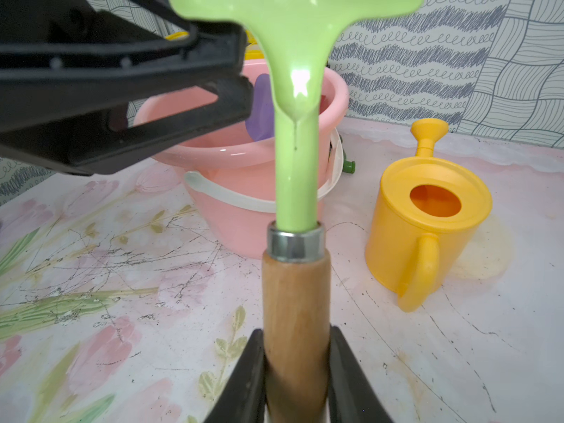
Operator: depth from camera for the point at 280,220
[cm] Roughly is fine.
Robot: 7 centimeters
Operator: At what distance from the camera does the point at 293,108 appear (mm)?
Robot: 67 millimeters
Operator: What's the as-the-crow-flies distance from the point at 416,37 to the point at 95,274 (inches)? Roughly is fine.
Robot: 26 inches
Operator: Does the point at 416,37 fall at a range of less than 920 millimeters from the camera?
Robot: Yes
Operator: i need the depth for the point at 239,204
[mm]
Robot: 197 millimeters
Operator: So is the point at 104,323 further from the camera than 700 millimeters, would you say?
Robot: No
